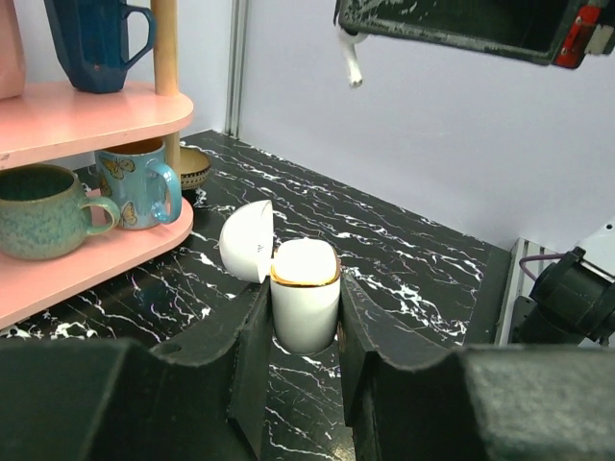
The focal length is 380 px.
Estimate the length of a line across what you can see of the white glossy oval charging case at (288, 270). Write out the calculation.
Real span ≈ 5.3 cm
Endpoints: (242, 207), (334, 333)
Span in the image = sqrt((334 - 242)^2 + (333 - 207)^2) = 156 px
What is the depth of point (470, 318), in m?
0.53
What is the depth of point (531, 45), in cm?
14.1
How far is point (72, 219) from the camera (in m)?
0.43
